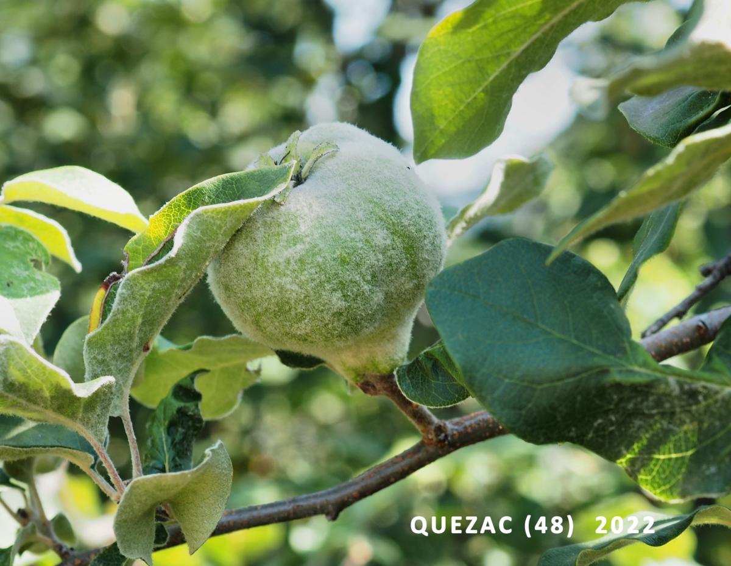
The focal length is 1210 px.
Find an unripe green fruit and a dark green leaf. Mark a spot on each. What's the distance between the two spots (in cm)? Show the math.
Unripe green fruit: pixel (335, 256), depth ≈ 28.9 cm
Dark green leaf: pixel (173, 431), depth ≈ 34.2 cm
Gap in the image plane ≈ 6.7 cm
Depth gap = 34.2 − 28.9 = 5.3 cm
Distance = √(gap in the image plane² + depth gap²) = √(6.7² + 5.3²) = 8.5 cm
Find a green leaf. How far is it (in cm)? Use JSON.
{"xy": [172, 277], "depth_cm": 28.2}
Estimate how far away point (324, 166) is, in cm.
30.6
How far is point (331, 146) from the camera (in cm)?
31.0
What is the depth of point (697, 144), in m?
0.24
